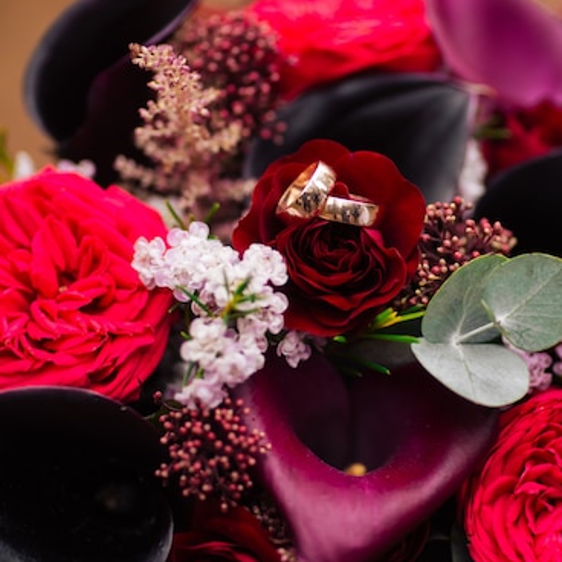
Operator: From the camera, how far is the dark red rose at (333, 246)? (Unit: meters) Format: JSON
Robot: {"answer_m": 0.409}
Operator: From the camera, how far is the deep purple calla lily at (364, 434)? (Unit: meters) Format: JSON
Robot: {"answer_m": 0.441}
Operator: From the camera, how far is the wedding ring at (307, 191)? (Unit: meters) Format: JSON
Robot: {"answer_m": 0.397}
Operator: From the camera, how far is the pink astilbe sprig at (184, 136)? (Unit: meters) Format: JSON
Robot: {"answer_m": 0.460}
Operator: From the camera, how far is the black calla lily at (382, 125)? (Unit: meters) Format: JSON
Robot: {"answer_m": 0.492}
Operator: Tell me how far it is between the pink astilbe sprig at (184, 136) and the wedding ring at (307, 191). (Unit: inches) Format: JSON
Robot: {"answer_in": 3.1}
